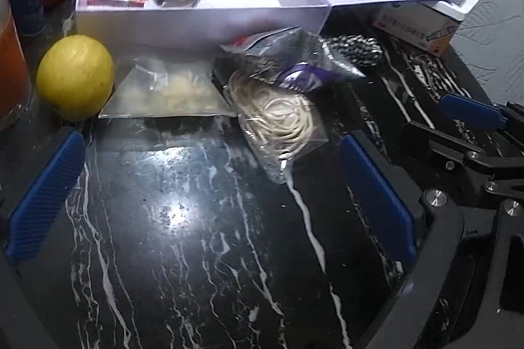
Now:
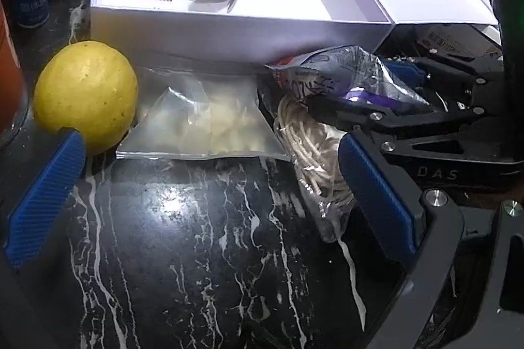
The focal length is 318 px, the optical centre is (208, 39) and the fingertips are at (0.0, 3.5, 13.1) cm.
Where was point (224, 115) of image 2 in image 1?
[183, 86]
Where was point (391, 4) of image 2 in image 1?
out of view
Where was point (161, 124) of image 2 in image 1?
[133, 95]
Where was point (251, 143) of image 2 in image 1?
[205, 106]
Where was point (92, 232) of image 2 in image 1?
[82, 180]
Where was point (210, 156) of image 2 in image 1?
[172, 116]
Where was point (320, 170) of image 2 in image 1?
[266, 124]
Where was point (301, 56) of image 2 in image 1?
[249, 38]
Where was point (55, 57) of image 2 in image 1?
[51, 47]
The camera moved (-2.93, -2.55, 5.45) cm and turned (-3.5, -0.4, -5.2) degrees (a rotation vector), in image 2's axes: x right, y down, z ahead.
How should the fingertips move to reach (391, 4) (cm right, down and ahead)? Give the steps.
In image 1: out of view, so can't triangulate
Estimated depth: about 23.7 cm
Right of the camera: about 15.6 cm
Down from the camera: about -2.9 cm
Offset = (right, down, depth) - fingertips = (15.6, -2.9, 23.7) - (0.0, 3.5, 13.1) = (15.6, -6.4, 10.6) cm
Between the fingers? no
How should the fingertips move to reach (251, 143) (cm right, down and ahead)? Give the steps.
In image 1: (205, 106)
Lens distortion: too large to triangulate
Estimated depth: about 17.7 cm
Right of the camera: about 2.5 cm
Down from the camera: about 6.1 cm
Offset = (right, down, depth) - fingertips = (2.5, 6.1, 17.7) - (0.0, 3.5, 13.1) = (2.5, 2.6, 4.6) cm
Between the fingers? no
